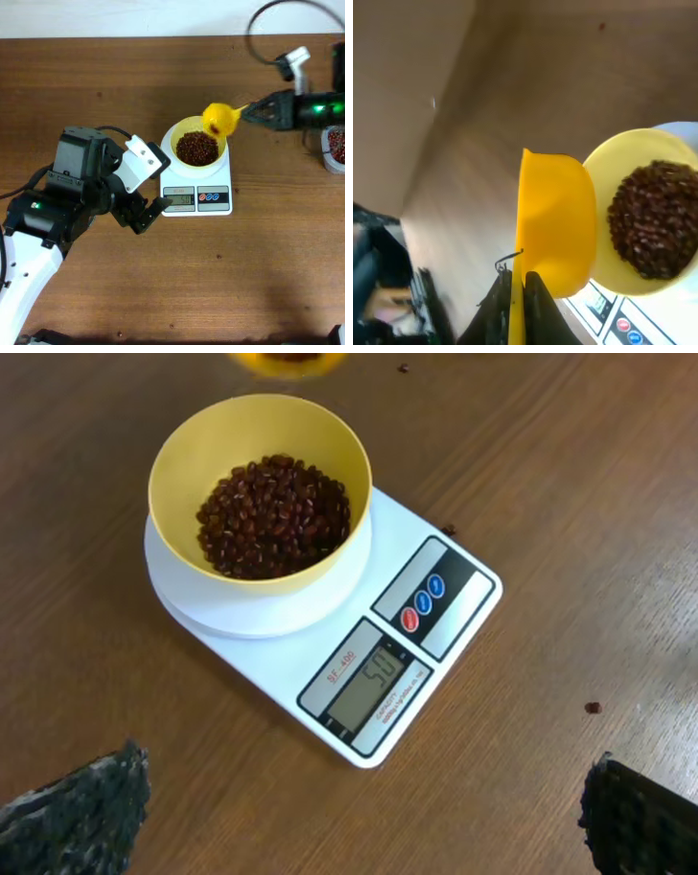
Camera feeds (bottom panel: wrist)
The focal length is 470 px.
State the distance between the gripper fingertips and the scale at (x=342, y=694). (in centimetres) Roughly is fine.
19 centimetres
